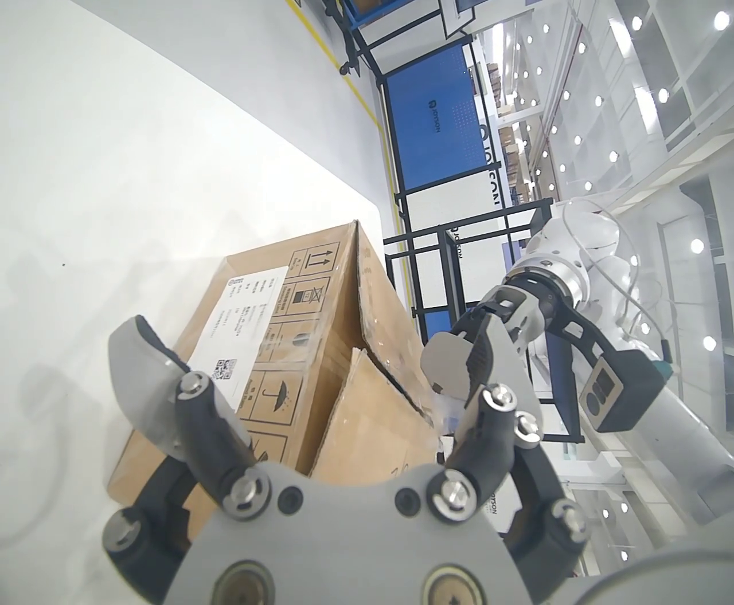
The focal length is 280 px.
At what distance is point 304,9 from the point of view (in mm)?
1817

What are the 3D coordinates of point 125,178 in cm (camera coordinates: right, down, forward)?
(-18.5, -10.6, 21.5)

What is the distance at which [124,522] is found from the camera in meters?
0.062

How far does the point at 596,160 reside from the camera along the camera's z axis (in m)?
3.684

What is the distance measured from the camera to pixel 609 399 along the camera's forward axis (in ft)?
0.625

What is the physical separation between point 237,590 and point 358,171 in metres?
2.550

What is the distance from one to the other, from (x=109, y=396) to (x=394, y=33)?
3.624 metres

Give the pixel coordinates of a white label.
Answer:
[242,322]

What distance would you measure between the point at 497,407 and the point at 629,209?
216.92 inches

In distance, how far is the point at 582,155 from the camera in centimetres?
387.3

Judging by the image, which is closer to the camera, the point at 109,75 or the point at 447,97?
the point at 109,75

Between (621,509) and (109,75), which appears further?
(621,509)

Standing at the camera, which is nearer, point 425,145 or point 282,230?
point 282,230

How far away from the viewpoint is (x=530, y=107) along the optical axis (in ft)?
12.490

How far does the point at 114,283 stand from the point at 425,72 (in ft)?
12.704

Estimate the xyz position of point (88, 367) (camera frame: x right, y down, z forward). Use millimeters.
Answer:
(-182, 42, 180)

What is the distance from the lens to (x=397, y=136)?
310.9 cm

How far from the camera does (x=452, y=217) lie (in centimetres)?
291.2
